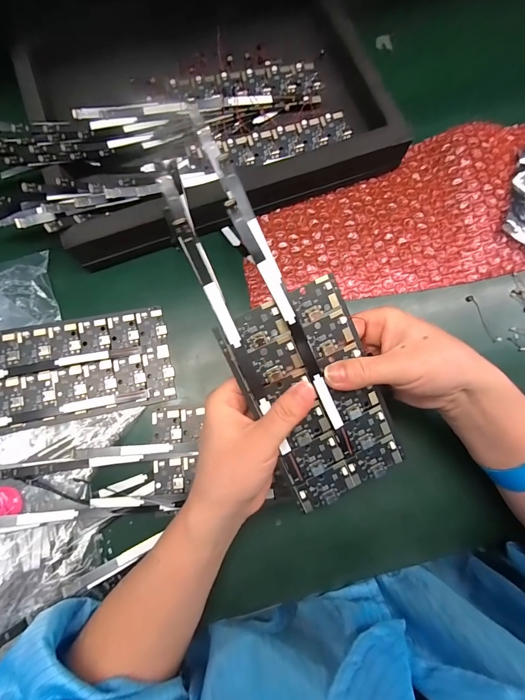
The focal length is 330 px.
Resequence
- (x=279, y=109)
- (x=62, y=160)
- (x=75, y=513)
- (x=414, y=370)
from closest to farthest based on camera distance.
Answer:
(x=414, y=370)
(x=75, y=513)
(x=62, y=160)
(x=279, y=109)

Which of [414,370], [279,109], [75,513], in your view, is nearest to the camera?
[414,370]

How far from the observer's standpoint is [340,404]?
207 millimetres

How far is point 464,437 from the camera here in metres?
0.22

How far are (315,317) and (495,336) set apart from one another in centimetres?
18.3

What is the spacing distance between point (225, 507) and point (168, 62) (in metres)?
0.55

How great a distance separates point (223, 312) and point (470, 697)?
0.20 metres

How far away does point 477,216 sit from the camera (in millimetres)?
287

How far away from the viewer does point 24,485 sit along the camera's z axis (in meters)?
0.24

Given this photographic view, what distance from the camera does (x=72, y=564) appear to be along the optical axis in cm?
22.8

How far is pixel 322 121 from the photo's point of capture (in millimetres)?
293

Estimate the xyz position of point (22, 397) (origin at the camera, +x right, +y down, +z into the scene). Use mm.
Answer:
(-180, 36, 250)

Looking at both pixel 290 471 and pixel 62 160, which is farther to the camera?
pixel 62 160

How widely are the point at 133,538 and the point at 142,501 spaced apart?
3.2 centimetres

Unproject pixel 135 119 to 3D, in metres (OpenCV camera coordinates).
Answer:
(-0.107, -0.194, 0.281)

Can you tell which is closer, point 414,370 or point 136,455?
point 414,370

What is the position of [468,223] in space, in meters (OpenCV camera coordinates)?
(0.179, -0.110, 0.288)

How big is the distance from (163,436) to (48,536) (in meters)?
0.10

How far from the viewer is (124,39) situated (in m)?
0.42

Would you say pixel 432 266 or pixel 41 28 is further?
pixel 41 28

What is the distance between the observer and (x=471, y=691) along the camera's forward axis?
138 millimetres

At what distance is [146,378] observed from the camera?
265 mm

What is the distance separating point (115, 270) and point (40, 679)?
0.26m
